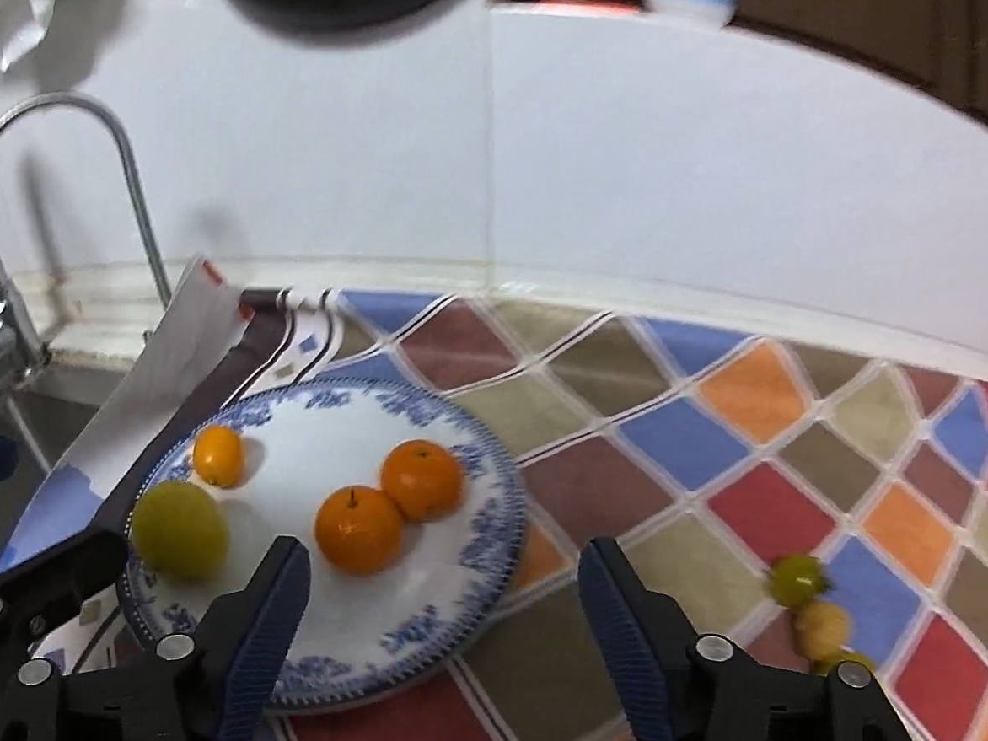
Input: If the photo were cut along a vertical line running between the yellow-green fruit located at <181, 537> and the round orange located at <359, 525>, which piece would hold the round orange located at <359, 525>, the left or right one?
Output: right
Input: Which side of the yellow-green fruit located at <181, 537> would I tap, right or left as seen in the image, to move it closer to the round orange located at <359, 525>?
Output: left
